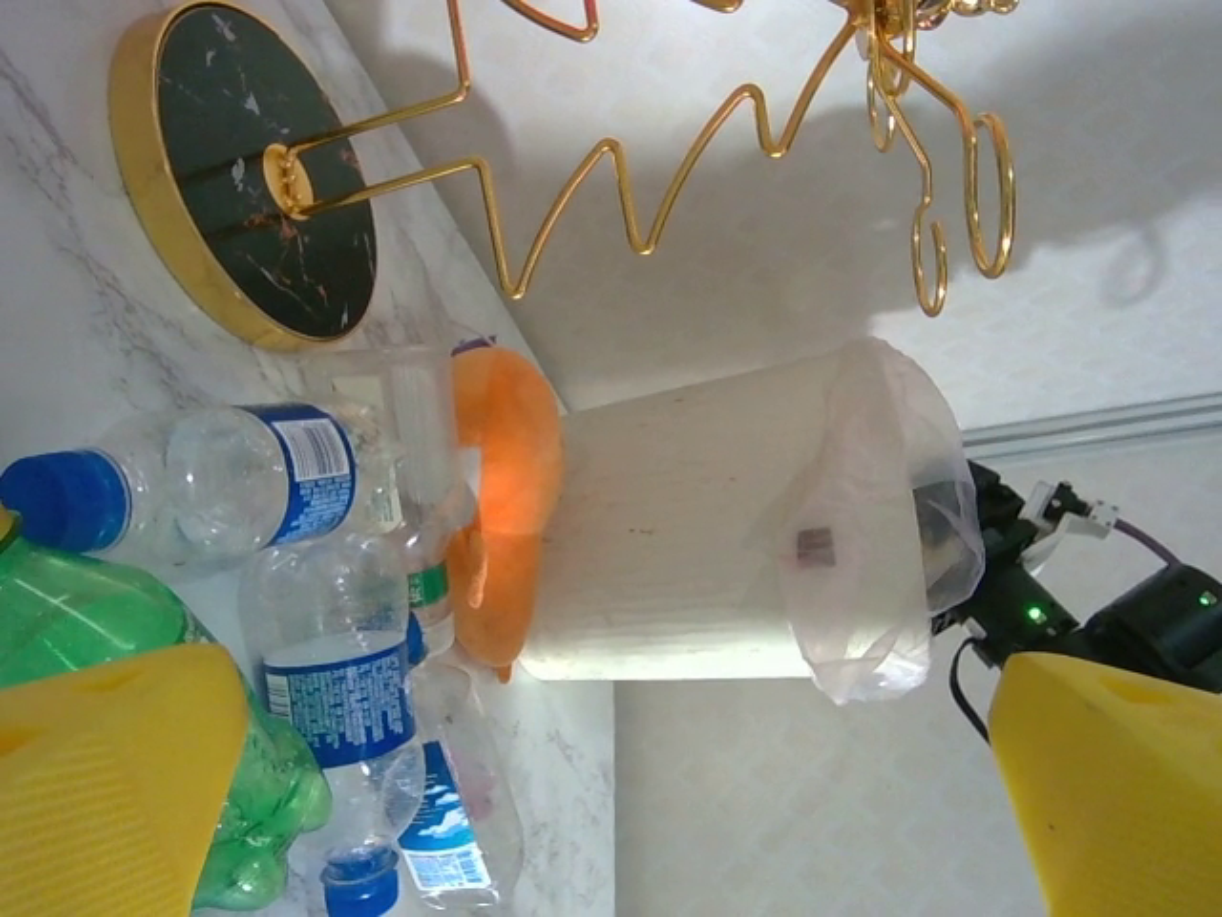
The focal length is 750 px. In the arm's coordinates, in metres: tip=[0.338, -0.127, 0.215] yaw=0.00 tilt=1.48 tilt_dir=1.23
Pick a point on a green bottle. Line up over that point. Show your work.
Green bottle: pixel (73, 612)
Spot straight below the gripper: left of the picture
Gap right in the picture: about 0.036 m
Gap up in the picture: about 0.050 m
Picture right, in the arm's axes = (cos(yaw), sin(yaw)) = (cos(0.00), sin(0.00)) = (1.000, 0.000)
Picture up, in the arm's axes = (-sin(yaw), cos(yaw)) = (0.000, 1.000)
Move = gap right * picture right + gap up * picture up = 0.036 * (1.000, 0.000) + 0.050 * (0.000, 1.000) = (0.036, 0.050) m
Goal = tip + move = (0.338, -0.127) + (0.036, 0.050) = (0.374, -0.077) m
Length of the move = sqrt(0.036^2 + 0.050^2) = 0.062 m
Lined up already (within 0.02 m)? 0.062 >= 0.02, so no
